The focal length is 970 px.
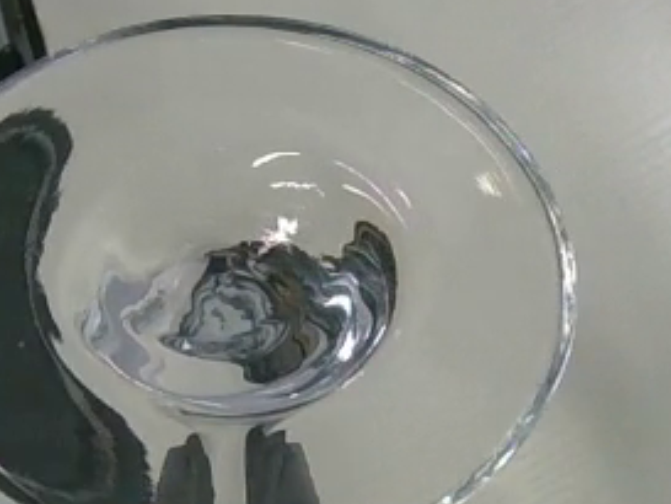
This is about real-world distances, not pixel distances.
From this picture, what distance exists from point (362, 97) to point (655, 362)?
0.759 feet

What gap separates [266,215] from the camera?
109mm

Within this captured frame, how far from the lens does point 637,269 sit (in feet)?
1.07

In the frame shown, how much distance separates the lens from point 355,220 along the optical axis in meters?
0.11

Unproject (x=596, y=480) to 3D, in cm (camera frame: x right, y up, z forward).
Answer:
(8.4, -7.4, 31.1)

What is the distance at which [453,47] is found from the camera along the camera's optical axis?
1.289ft

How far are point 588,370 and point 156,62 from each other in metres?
0.24

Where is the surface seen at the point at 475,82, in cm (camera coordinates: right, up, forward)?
(5.4, 6.5, 38.2)

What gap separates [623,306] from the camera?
32.5 cm

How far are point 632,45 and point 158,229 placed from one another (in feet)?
0.94

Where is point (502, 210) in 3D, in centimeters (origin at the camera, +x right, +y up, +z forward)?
(1.9, 0.4, 10.9)

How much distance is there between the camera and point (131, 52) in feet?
0.37

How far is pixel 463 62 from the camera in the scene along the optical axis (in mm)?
388

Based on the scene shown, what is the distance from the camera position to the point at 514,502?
12.71 inches

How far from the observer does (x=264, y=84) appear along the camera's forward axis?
0.366 ft

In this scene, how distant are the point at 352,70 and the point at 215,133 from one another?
0.02 metres
